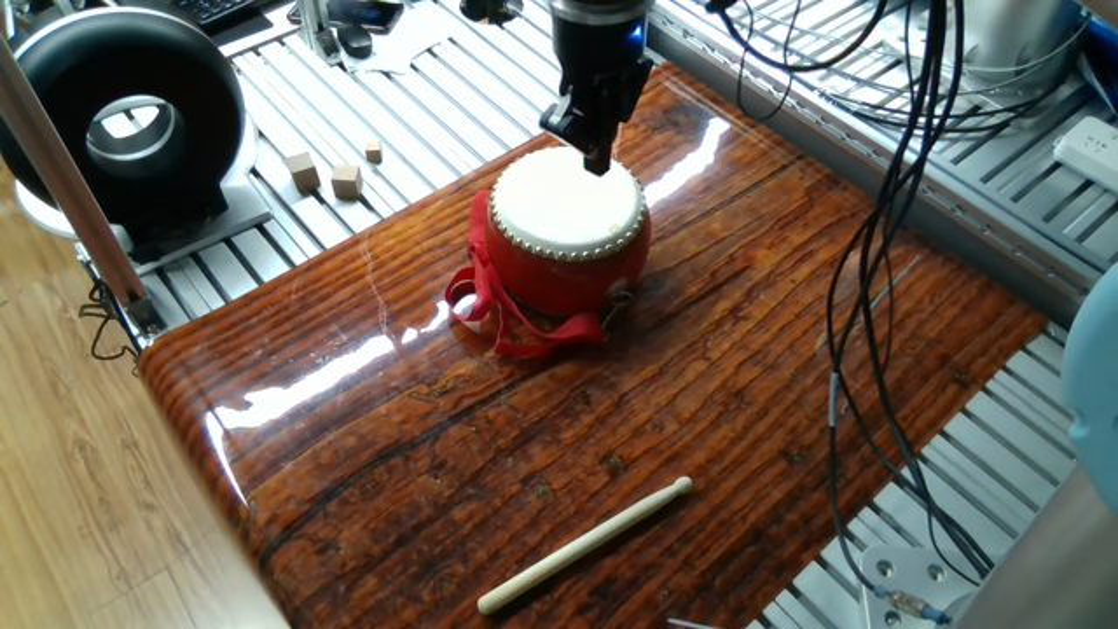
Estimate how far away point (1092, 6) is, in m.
0.364
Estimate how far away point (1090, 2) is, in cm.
36.2
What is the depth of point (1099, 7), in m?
0.359
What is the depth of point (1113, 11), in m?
0.352
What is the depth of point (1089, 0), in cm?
36.2
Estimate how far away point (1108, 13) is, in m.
0.357
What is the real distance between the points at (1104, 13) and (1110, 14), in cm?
0.4
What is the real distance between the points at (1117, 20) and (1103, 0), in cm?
1.1
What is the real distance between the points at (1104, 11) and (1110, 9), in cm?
0.5
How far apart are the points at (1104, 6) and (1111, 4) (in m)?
0.006
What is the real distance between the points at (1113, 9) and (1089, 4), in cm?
1.7
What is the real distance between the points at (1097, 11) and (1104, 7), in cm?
0.8
